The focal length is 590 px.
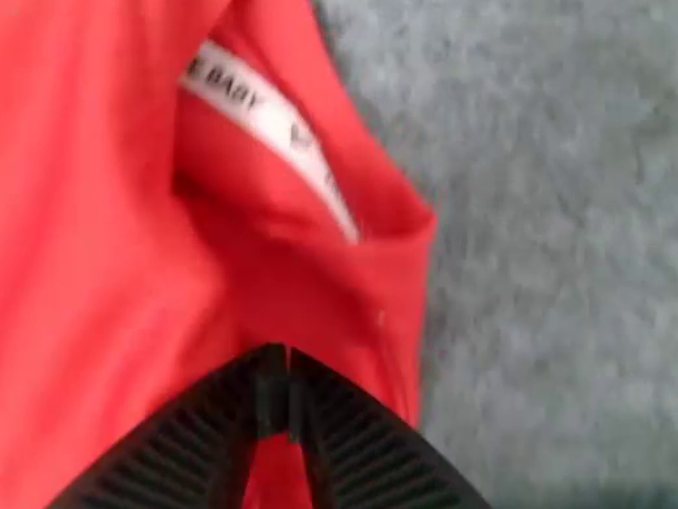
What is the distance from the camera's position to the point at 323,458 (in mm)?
95

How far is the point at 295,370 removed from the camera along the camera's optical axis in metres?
0.121

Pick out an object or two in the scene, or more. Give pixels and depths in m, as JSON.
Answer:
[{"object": "red shirt", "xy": [52, 239], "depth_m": 0.118}]

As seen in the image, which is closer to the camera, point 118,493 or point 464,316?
point 118,493

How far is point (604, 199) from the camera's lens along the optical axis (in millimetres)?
137

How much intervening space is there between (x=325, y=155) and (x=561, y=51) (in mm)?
56

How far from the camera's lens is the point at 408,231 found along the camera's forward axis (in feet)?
0.419

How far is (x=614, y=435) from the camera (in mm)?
150

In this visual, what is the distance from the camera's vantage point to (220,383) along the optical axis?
4.52 inches

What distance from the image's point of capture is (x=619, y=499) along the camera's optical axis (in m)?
0.154

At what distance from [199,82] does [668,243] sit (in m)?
0.112

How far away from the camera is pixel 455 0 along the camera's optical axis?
0.126 metres

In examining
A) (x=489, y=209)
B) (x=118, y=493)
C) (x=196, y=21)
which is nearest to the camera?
(x=118, y=493)

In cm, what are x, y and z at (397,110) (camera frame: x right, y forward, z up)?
(1.3, 13.0, 3.1)

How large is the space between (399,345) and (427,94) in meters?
0.055

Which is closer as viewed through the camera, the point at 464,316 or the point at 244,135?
the point at 244,135

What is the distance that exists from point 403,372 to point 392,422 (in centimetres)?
3.0

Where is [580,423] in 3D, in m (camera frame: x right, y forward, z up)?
(0.060, 0.148, -0.042)
